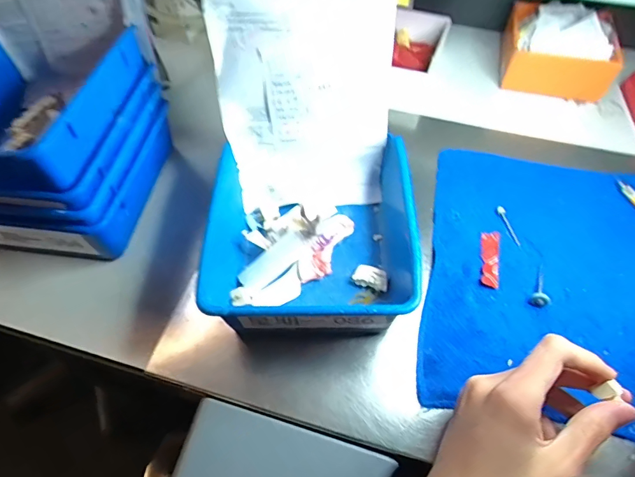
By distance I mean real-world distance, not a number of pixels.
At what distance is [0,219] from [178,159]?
0.583 feet

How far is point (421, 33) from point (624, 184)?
330 mm

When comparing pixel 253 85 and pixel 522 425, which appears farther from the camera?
pixel 253 85

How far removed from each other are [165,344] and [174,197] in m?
0.159

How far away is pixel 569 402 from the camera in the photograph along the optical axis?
0.946 ft

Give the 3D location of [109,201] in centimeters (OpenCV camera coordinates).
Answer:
(-17.3, -3.1, 34.7)

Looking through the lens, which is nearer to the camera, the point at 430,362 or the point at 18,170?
the point at 18,170

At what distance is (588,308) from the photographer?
357 mm

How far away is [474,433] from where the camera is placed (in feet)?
0.799

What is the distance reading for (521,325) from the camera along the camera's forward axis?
346 mm

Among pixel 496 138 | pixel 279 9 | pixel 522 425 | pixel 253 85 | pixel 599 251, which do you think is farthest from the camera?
pixel 496 138

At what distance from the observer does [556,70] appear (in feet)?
1.789

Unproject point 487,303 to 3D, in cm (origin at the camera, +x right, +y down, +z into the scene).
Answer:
(14.5, 5.5, 35.7)

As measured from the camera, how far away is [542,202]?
40.8 cm

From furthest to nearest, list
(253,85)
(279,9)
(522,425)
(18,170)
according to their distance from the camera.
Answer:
1. (253,85)
2. (279,9)
3. (18,170)
4. (522,425)

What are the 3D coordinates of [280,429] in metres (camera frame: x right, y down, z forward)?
(-0.028, 0.144, 0.315)

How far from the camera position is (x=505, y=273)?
1.224 feet

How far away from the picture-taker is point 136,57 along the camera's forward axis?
37.7 cm

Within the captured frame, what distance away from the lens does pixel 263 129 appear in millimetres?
388

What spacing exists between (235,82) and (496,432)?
1.060ft

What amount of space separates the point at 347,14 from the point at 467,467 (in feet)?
1.067

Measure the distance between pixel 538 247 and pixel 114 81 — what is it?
0.400m

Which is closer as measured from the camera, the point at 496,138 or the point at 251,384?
the point at 251,384
